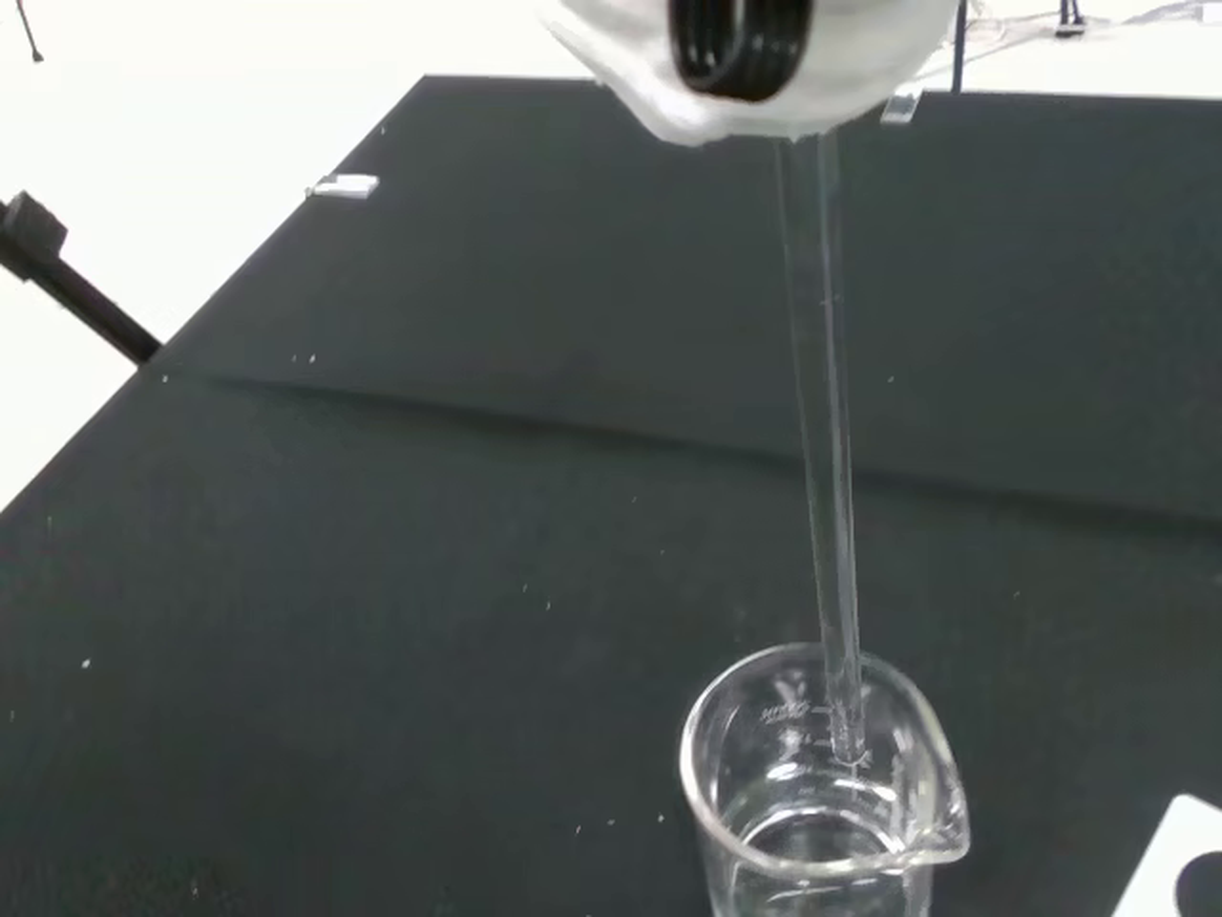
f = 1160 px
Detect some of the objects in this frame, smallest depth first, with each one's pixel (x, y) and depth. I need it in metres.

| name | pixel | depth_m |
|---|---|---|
| clear glass beaker | [787, 828] | 0.365 |
| white plastic part | [346, 186] | 0.745 |

